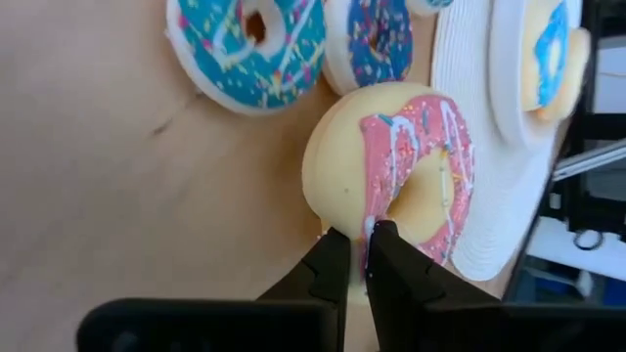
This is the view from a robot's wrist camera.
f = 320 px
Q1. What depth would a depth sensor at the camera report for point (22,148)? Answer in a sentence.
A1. Point (22,148) sits about 6.8cm away.

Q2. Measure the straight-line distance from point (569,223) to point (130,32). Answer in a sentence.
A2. The distance is about 81.2cm.

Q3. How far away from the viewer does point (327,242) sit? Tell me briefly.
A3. About 8.4cm.

